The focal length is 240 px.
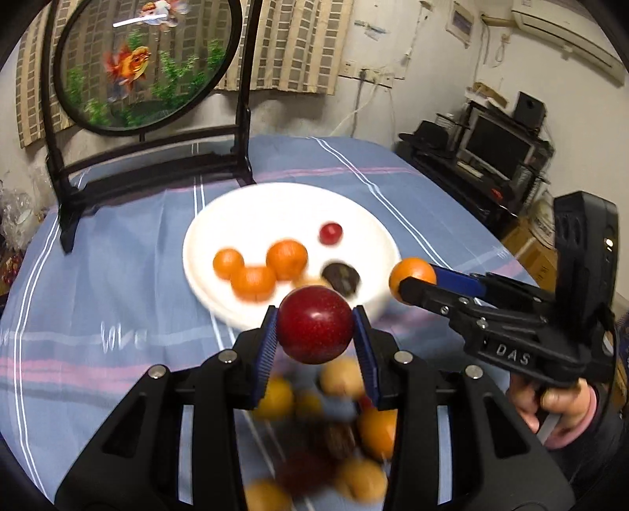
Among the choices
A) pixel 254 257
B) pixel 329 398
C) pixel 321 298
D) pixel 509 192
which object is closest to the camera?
pixel 321 298

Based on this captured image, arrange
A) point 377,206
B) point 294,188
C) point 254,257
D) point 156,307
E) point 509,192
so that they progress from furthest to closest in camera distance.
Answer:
point 509,192, point 377,206, point 294,188, point 254,257, point 156,307

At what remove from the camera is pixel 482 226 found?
1.453ft

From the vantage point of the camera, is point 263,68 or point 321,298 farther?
point 263,68

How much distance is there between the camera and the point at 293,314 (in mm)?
100

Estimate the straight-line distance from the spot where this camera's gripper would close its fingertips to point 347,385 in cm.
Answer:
8.9

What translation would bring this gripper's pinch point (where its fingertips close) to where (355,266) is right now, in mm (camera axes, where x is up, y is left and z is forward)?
(13, -52, 170)

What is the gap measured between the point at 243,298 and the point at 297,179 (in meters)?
0.274

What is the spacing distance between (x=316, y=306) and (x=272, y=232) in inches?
9.09

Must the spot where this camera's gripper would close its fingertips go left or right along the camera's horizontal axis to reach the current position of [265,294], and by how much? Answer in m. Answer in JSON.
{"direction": "left", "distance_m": 0.045}

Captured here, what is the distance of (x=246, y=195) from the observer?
338mm

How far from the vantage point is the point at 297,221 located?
34.2 cm

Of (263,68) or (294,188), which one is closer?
(294,188)

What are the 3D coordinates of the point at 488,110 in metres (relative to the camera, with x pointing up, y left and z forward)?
(0.826, -1.036, 0.981)

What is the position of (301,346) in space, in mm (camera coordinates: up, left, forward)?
(-42, 6, 98)

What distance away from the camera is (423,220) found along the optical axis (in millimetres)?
398

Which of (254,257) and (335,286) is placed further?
(254,257)

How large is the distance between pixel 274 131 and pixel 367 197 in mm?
783

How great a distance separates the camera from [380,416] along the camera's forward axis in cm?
14.0

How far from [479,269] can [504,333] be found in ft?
0.983

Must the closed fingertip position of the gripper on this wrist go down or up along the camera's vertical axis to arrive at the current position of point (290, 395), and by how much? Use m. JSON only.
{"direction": "down", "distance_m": 0.076}

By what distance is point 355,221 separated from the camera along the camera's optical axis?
0.345 meters

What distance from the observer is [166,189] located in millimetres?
358

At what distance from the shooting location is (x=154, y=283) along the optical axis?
0.739 feet

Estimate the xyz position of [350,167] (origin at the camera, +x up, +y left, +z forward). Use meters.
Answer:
(0.174, -0.077, 0.489)

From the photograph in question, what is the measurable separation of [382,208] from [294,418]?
34.5 cm

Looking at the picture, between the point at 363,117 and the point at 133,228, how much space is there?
3.840ft
